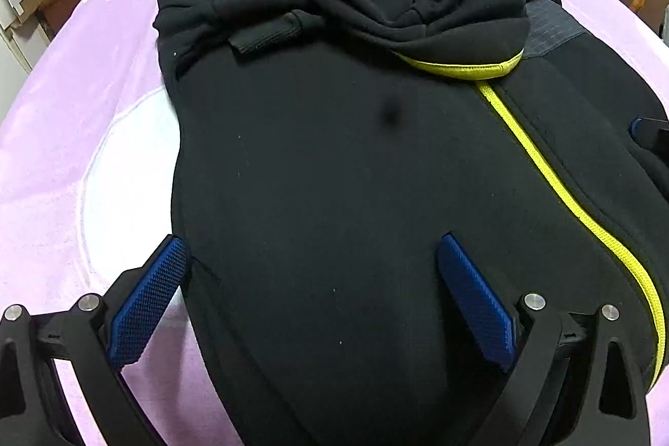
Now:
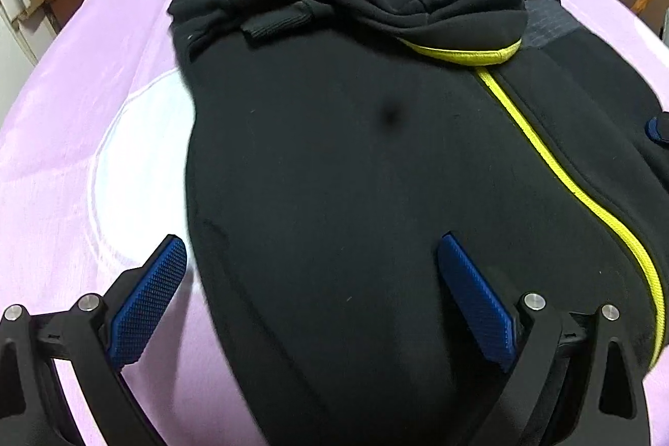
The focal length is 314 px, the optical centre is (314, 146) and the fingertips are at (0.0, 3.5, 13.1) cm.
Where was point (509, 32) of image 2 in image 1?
[510, 43]
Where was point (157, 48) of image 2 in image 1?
[145, 62]
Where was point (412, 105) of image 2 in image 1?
[410, 120]
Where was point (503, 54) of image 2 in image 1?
[504, 66]
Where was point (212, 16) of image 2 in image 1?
[199, 29]
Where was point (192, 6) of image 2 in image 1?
[178, 20]
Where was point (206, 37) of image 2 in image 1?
[193, 53]
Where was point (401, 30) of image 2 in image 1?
[397, 43]
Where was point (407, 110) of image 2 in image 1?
[404, 125]
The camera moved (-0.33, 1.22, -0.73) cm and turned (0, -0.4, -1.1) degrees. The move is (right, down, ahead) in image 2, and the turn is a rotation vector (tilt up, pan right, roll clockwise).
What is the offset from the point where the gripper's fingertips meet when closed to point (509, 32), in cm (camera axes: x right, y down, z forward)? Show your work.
Same point in image 1: (510, 43)
Lens distortion: too large to triangulate
Estimated depth ≈ 16.6 cm
Right of the camera ≈ 12.7 cm
Down from the camera ≈ -7.5 cm
From the fingertips = (right, down, depth) - fingertips = (12.7, -7.5, 16.6) - (0.0, 3.5, 13.1) = (12.7, -11.0, 3.5) cm
Between the fingers? no
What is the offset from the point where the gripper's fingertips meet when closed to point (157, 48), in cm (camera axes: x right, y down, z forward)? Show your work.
Same point in image 1: (145, 62)
Lens distortion: too large to triangulate
Estimated depth ≈ 23.3 cm
Right of the camera ≈ -13.3 cm
Down from the camera ≈ -8.4 cm
From the fingertips = (right, down, depth) - fingertips = (-13.3, -8.4, 23.3) - (0.0, 3.5, 13.1) = (-13.3, -11.9, 10.2) cm
Between the fingers? no
